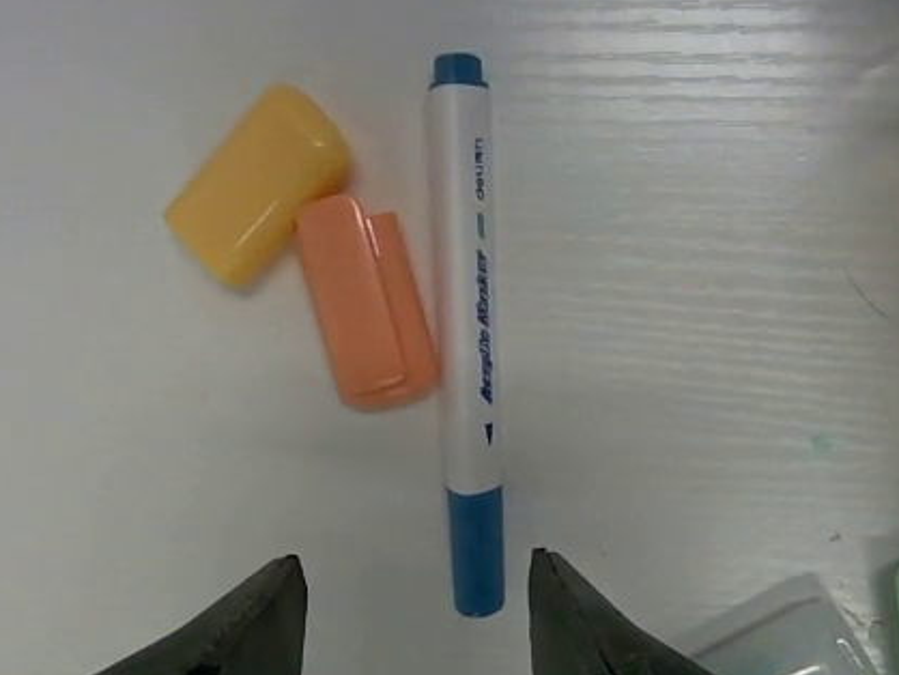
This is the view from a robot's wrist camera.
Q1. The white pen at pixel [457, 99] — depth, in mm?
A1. About 178 millimeters from the camera.

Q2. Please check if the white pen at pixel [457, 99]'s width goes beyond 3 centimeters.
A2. no

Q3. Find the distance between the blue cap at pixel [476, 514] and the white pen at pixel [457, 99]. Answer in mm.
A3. About 90 millimeters apart.

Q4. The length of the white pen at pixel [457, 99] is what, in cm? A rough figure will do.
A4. Around 12 centimeters, longest side.

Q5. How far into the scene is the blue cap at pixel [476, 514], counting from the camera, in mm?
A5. Somewhere near 196 millimeters.

